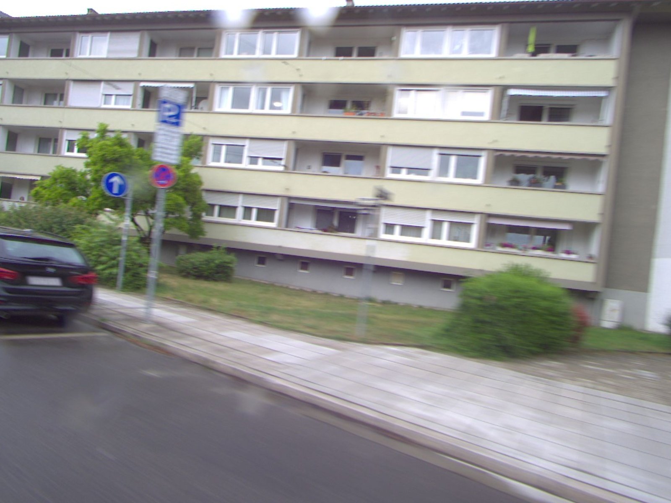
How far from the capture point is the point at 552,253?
57.0ft

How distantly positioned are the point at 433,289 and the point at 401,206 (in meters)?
4.01

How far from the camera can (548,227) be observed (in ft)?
58.3

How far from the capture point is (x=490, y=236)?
63.8ft

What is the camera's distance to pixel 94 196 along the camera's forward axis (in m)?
15.6

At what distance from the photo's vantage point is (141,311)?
8.43 meters

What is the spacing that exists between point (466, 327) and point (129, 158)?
14.3 meters

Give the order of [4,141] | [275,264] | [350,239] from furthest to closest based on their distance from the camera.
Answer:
[4,141] > [275,264] > [350,239]

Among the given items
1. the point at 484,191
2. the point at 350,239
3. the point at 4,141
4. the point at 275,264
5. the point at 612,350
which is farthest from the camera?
the point at 4,141

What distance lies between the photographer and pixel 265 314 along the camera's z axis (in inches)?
376

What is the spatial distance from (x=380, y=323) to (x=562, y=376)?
4345 mm

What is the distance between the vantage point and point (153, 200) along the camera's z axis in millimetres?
19935

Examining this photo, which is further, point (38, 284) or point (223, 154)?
point (223, 154)

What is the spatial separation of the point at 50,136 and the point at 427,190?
932 inches

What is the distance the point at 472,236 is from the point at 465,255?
888 mm

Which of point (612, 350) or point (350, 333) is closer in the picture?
point (350, 333)

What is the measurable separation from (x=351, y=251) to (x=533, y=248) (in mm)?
7901

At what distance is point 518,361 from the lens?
319 inches

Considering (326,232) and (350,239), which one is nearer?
(350,239)

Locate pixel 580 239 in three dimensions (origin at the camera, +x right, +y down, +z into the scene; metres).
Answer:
(10.98, -0.49, 18.51)

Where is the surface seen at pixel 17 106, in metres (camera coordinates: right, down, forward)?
(-19.03, -8.35, 25.05)

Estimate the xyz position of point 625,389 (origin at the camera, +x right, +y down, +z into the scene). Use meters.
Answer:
(4.61, 2.12, 6.51)

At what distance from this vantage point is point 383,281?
19832 mm
